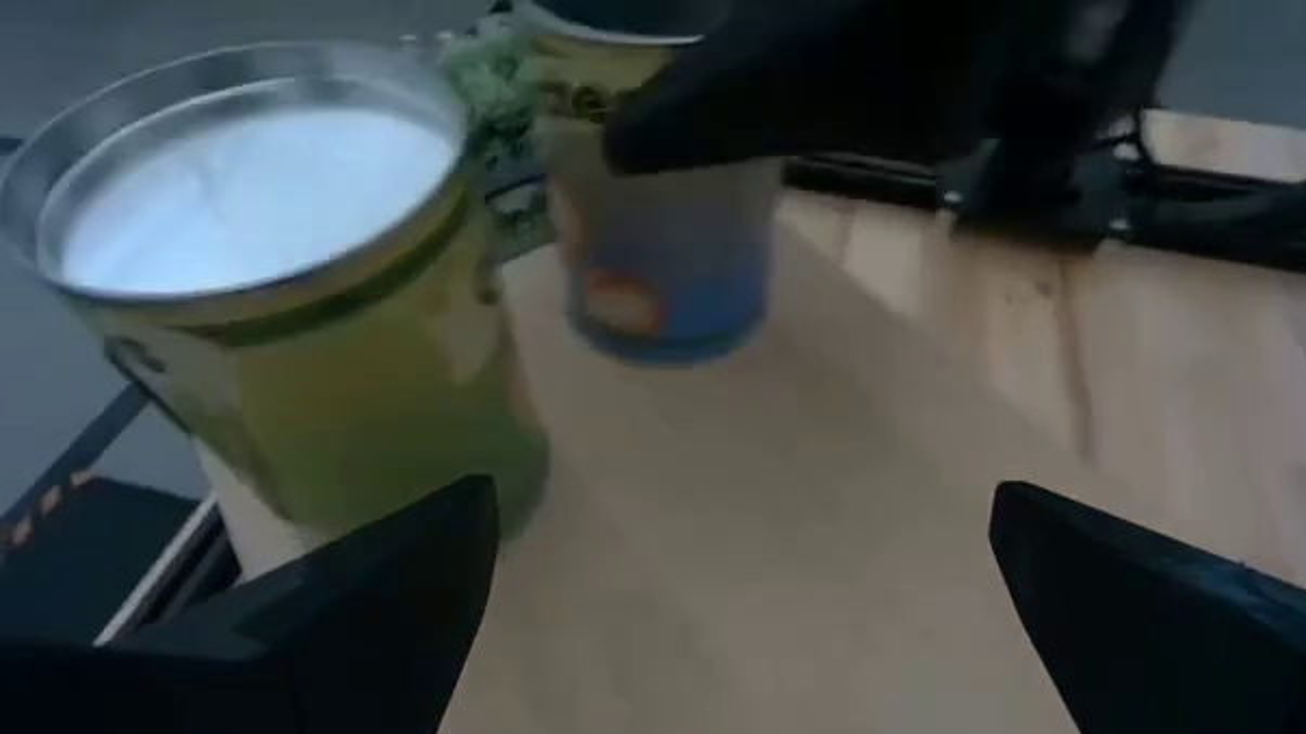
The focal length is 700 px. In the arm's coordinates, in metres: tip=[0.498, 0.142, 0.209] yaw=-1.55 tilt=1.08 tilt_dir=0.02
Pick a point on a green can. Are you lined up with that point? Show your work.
Green can: at (293, 282)
Spot straight below the gripper: (744, 660)
Offset right in the image ≈ -0.065 m
Offset up in the image ≈ 0.015 m
Image right, in the arm's axes = (cos(yaw), sin(yaw)) = (cos(-1.55), sin(-1.55)) = (0.021, -1.000)
Image up, in the arm's axes = (-sin(yaw), cos(yaw)) = (1.000, 0.021)
Move = offset right * image right + offset up * image up = -0.065 * (0.021, -1.000) + 0.015 * (1.000, 0.021) = (0.014, 0.065) m
Goal = tip + move = (0.498, 0.142) + (0.014, 0.065) = (0.512, 0.207) m
Length of the move = sqrt(0.014^2 + 0.065^2) = 0.066 m
Lined up (within 0.02 m)? 0.066 >= 0.02, so no
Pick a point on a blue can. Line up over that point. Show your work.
Blue can: at (659, 239)
Spot straight below the gripper: (744, 660)
Offset right in the image ≈ -0.020 m
Offset up in the image ≈ 0.092 m
Image right, in the arm's axes = (cos(yaw), sin(yaw)) = (cos(-1.55), sin(-1.55)) = (0.021, -1.000)
Image up, in the arm's axes = (-sin(yaw), cos(yaw)) = (1.000, 0.021)
Move = offset right * image right + offset up * image up = -0.020 * (0.021, -1.000) + 0.092 * (1.000, 0.021) = (0.092, 0.022) m
Goal = tip + move = (0.498, 0.142) + (0.092, 0.022) = (0.590, 0.164) m
Length of the move = sqrt(0.092^2 + 0.022^2) = 0.095 m
Already lined up (within 0.02 m)? 0.095 >= 0.02, so no
